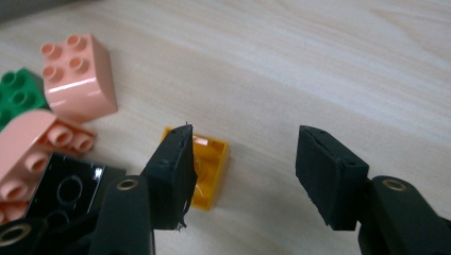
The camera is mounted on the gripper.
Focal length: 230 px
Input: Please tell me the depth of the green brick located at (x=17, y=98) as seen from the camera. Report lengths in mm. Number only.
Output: 129
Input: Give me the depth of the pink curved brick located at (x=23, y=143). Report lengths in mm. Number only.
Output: 110
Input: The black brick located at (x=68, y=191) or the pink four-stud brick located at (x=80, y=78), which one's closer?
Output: black brick
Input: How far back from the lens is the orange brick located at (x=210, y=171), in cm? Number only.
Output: 10.6
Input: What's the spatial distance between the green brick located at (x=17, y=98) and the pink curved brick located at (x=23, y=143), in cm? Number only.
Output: 3.7
